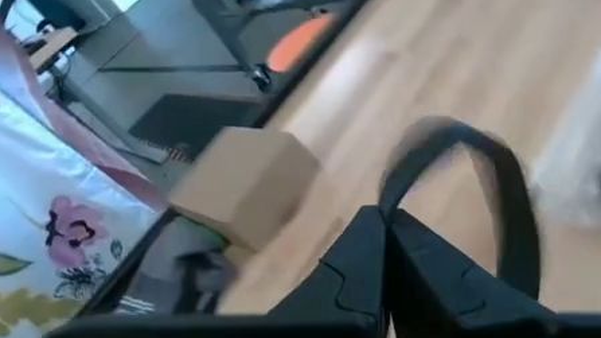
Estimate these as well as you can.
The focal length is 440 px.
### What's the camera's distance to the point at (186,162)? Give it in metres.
Looks like 2.364 m.

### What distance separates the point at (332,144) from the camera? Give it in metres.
Estimated at 0.458 m.

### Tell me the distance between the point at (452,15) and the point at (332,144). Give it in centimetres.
I get 22.3 cm.

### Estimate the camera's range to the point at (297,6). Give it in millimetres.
That's 2107 mm.

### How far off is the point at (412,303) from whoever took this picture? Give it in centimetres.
It's 7.6 cm away.

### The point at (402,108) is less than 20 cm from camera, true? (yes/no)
no

